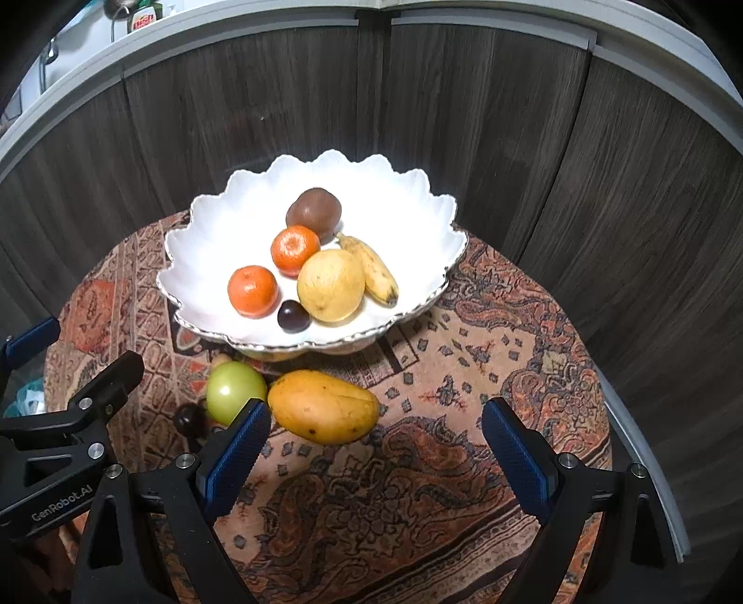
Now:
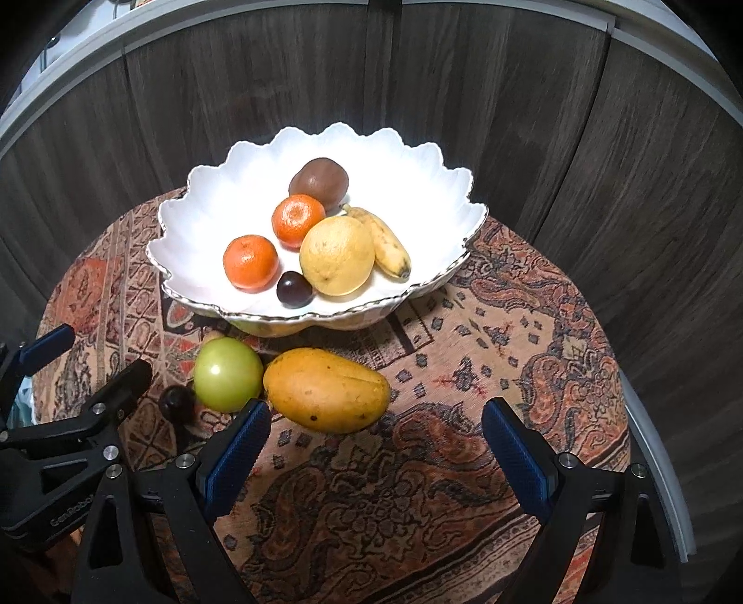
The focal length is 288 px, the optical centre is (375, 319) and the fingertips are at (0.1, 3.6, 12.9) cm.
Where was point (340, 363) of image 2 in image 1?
[334, 383]
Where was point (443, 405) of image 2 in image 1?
[428, 419]
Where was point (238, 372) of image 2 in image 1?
[245, 392]
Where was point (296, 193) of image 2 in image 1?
[292, 223]
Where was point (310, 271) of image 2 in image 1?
[306, 301]
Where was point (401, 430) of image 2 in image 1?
[390, 440]
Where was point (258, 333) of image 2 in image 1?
[262, 358]
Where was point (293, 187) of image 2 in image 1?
[289, 217]
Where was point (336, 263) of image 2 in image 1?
[330, 294]
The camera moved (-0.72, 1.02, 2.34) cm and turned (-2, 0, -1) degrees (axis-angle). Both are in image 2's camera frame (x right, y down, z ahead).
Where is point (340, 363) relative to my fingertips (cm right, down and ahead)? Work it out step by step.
Match in image 1: (334, 383)
Lens distortion: small
Without the rotation = (334, 383) rotated by (2, 0, 1) degrees = (333, 372)
Shift in y = 372 - 363 = 9 px, too small to triangulate
Depth ≈ 16.5 cm
Right of the camera = (x - centre x) × depth / focal length = (340 - 375) × 16.5 / 288 = -2.0 cm
Down from the camera = (y - centre y) × depth / focal length = (363 - 319) × 16.5 / 288 = 2.5 cm
From the fingertips = (right, down, depth) - fingertips = (-2.0, 2.5, 16.5) - (0.1, 3.6, 12.9) = (-2.1, -1.1, 3.6) cm
Between the fingers? no
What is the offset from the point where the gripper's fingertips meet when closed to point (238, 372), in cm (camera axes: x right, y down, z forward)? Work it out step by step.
Match in image 1: (245, 392)
Lens distortion: too large to triangulate
Depth ≈ 15.1 cm
Right of the camera ≈ -7.9 cm
Down from the camera ≈ 3.1 cm
From the fingertips = (right, down, depth) - fingertips = (-7.9, 3.1, 15.1) - (0.1, 3.6, 12.9) = (-8.0, -0.5, 2.2) cm
Between the fingers? no
